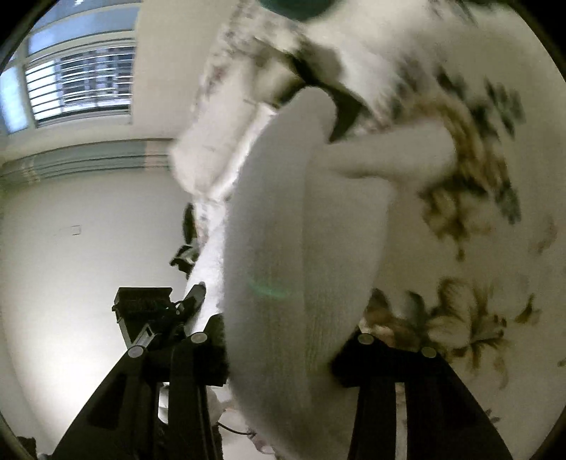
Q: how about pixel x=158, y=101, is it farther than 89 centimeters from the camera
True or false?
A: True
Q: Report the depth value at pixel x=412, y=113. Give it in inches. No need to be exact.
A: 7 inches
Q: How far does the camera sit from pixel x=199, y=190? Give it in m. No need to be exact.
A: 0.37 meters
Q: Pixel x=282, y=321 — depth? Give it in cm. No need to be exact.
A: 8 centimeters
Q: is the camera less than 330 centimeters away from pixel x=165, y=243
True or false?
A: True
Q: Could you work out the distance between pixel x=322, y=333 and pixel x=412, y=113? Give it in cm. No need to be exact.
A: 22 centimeters
